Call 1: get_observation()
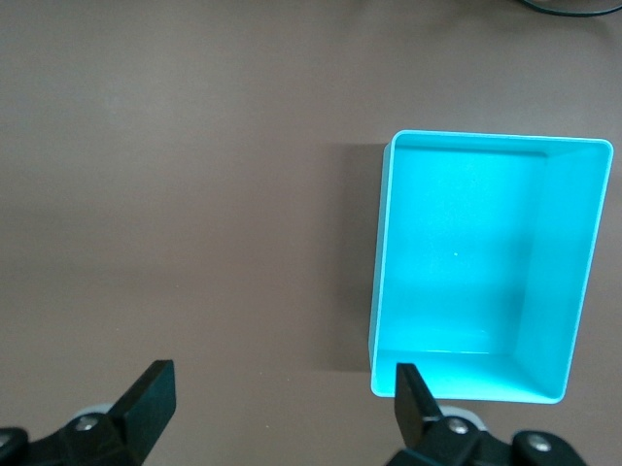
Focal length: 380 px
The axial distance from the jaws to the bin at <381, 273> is 26 cm.
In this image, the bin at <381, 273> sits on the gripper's right.
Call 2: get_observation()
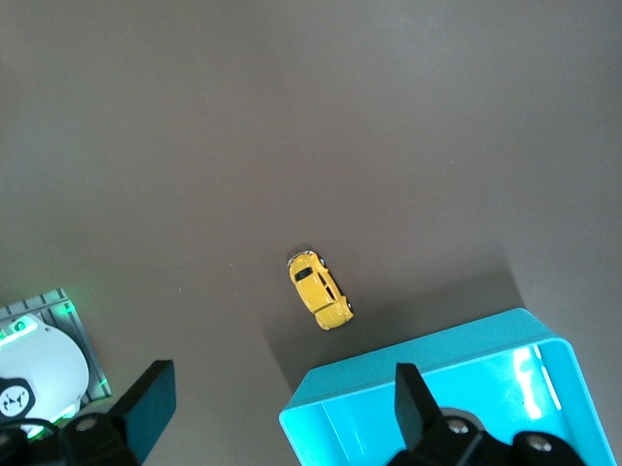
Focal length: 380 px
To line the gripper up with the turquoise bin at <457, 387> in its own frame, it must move 18 cm down.
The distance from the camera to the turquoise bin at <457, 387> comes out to 49 cm.
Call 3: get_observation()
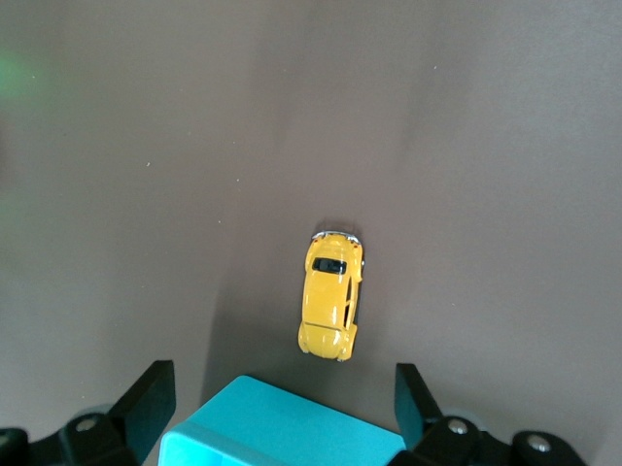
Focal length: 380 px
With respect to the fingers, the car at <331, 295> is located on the right.
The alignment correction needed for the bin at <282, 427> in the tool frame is 1 cm to the left and 11 cm down.
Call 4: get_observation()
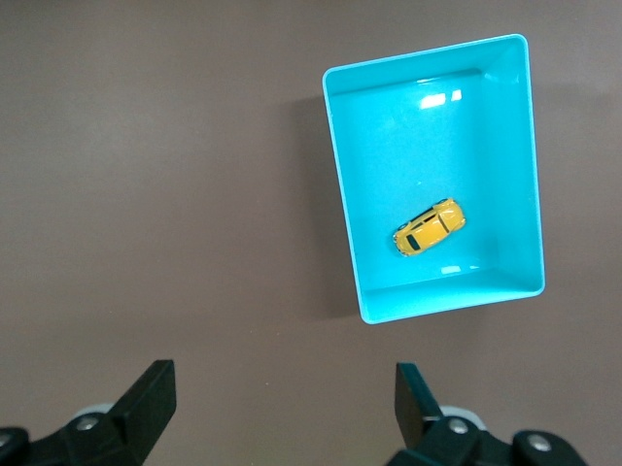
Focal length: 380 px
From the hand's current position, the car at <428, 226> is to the right.
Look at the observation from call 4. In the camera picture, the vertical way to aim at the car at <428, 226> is up.
